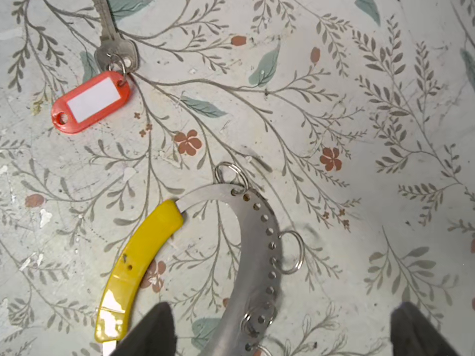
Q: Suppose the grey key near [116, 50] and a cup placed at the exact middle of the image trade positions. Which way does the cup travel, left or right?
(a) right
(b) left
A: (b) left
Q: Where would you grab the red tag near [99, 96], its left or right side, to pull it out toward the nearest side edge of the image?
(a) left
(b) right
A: (a) left
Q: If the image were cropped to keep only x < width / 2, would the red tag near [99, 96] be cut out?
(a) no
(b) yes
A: (a) no
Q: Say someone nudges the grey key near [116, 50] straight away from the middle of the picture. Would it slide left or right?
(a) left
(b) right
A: (a) left
